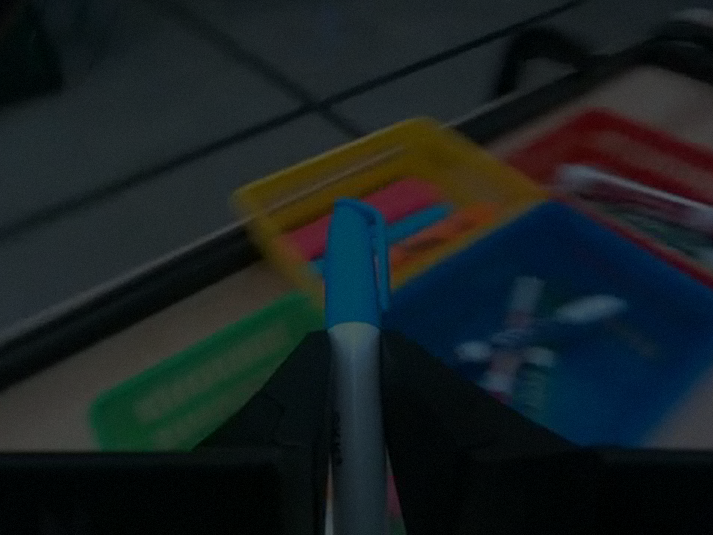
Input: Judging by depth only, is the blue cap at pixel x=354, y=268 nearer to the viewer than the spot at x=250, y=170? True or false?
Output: true
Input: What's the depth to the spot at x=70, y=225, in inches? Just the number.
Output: 61.8
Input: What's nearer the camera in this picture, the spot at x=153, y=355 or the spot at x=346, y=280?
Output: spot at x=346, y=280
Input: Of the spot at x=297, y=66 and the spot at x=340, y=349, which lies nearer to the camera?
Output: spot at x=340, y=349
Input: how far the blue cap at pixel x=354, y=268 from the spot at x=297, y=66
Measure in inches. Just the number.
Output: 98.9
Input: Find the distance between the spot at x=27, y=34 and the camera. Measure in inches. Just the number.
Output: 82.3
